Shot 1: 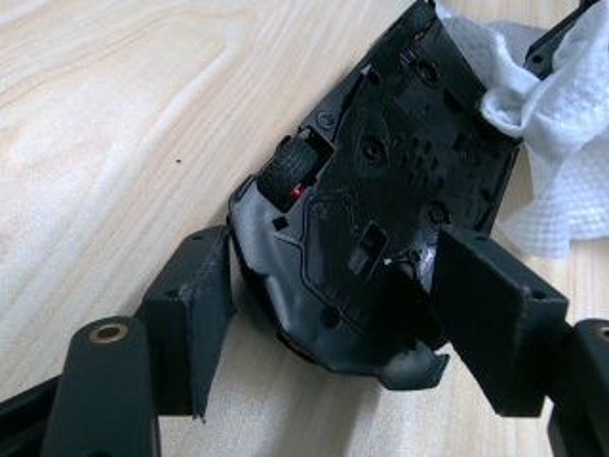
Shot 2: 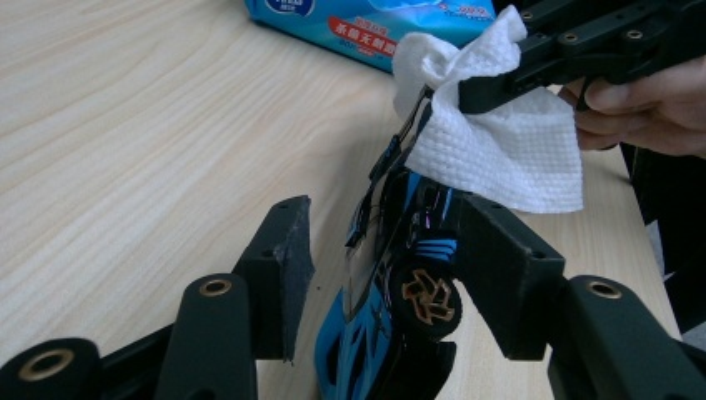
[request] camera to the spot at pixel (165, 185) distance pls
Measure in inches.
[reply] ~6.7 inches
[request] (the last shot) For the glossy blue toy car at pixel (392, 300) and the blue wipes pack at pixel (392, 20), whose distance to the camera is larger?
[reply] the blue wipes pack
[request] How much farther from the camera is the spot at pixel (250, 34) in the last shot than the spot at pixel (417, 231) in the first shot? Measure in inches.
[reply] 6.7 inches
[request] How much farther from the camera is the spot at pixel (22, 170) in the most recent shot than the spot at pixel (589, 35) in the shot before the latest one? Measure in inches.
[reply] 1.1 inches
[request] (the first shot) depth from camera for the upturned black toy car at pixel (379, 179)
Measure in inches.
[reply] ~3.9 inches
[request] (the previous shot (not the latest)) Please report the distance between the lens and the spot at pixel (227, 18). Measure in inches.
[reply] ~7.2 inches
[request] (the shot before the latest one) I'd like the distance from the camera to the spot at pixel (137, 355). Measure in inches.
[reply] ~2.3 inches
